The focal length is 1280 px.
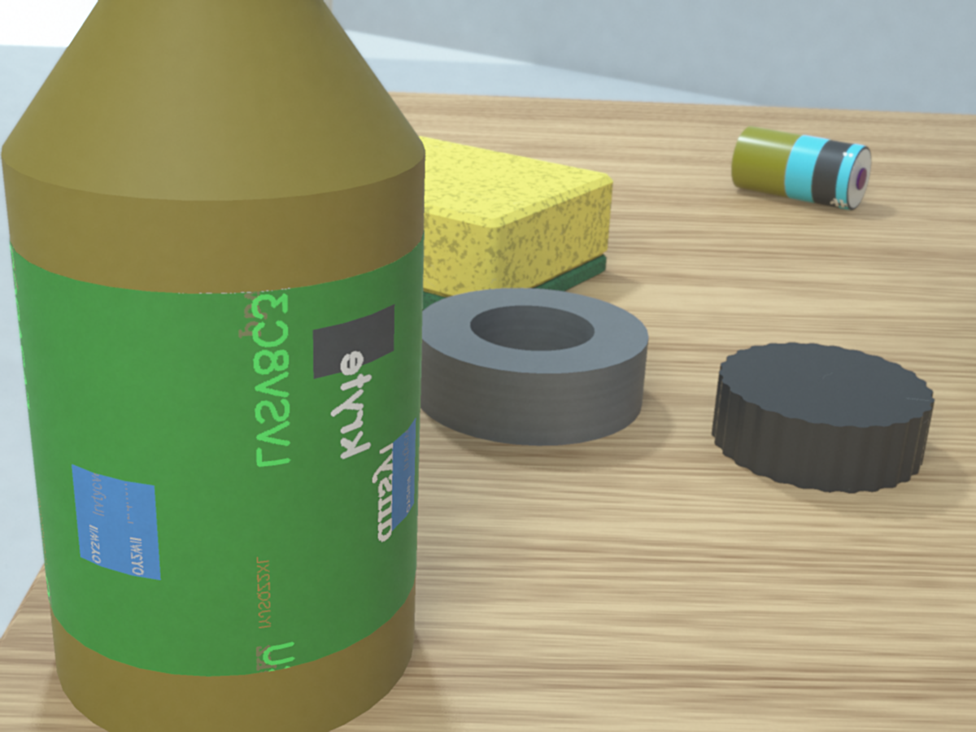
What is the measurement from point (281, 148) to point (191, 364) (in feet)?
0.105

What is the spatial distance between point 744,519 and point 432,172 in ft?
0.583

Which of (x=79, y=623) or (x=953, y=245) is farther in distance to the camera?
(x=953, y=245)

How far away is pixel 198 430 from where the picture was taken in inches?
7.07

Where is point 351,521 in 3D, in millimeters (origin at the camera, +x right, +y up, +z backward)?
(-21, -24, -196)

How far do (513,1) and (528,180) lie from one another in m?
4.480

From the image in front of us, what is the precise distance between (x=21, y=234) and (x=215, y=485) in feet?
0.147

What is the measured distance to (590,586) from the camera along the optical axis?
0.825ft

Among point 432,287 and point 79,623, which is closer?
point 79,623

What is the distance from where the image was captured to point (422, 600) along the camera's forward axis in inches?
9.61

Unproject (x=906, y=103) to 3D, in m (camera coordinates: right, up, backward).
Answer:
(1.270, 0.796, -3.879)

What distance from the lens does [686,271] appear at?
43.4 centimetres

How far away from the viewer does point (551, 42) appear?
464.2 cm

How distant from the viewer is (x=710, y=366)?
1.173 feet

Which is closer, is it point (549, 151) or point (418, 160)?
point (418, 160)

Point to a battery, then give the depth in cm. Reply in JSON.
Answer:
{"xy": [801, 167], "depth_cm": 50.8}

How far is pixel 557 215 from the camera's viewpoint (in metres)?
0.391

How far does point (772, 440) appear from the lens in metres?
0.293

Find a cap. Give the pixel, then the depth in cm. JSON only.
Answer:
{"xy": [821, 416], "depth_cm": 28.9}
